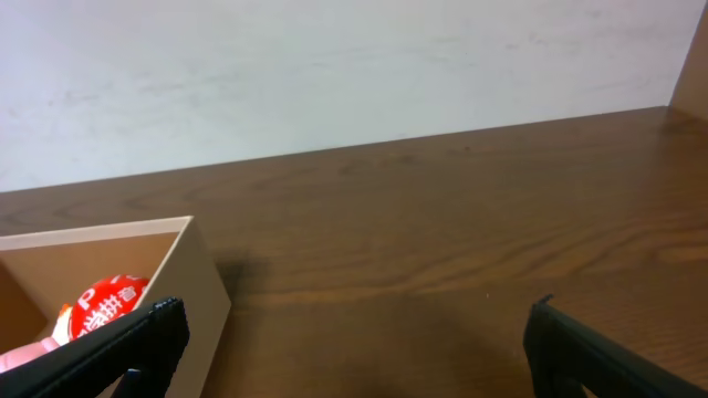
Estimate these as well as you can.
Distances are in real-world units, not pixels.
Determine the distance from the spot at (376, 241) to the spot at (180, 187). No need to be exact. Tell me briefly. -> I'd say 346 mm.
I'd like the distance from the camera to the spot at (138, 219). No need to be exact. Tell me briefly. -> Close to 493 mm.
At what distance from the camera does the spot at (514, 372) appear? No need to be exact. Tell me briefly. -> 248 mm from the camera.
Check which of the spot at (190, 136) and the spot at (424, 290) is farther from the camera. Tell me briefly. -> The spot at (190, 136) is the more distant one.
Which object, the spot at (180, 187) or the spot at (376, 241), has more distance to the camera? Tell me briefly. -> The spot at (180, 187), it's more distant.
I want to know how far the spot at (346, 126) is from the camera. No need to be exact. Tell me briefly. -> Somewhere near 597 mm.
